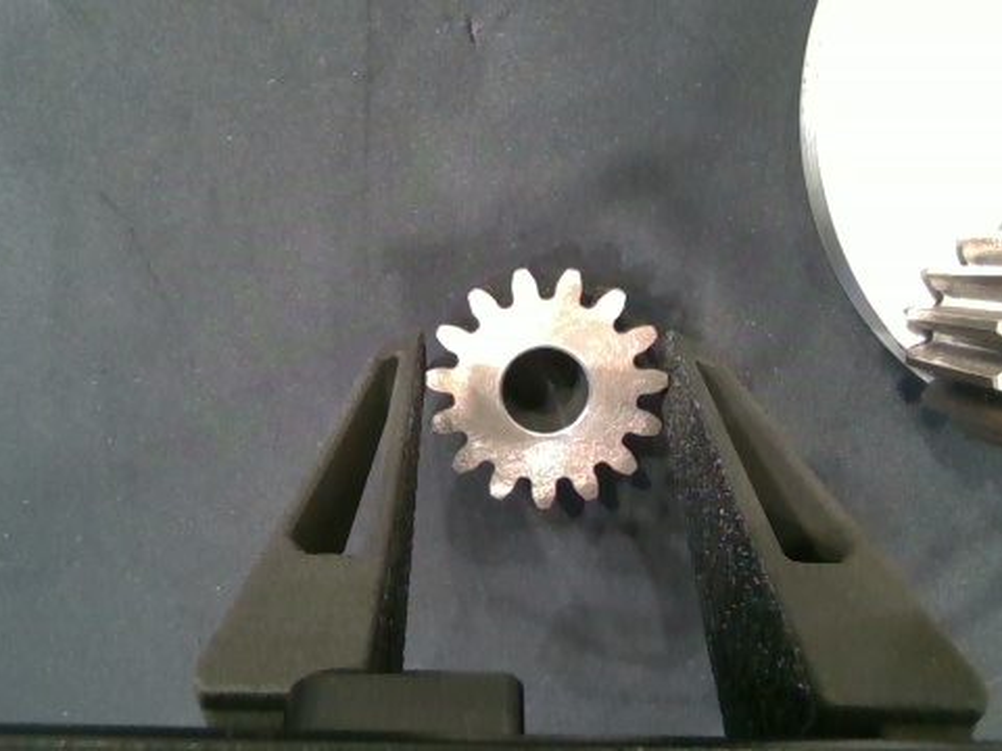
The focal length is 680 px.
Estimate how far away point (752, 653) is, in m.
0.079
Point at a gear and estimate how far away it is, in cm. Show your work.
Pixel: (570, 414)
Edge pixels: (525, 478), (572, 271)
Size in the image = sqrt((572 - 525)^2 + (478 - 271)^2) = 212 px
Actual size ≈ 3.9 cm
Distance from the camera = focal length * actual size / size in the image = 680 * 3.9 / 212 = 12.5 cm
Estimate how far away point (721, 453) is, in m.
0.093
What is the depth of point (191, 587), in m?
0.152
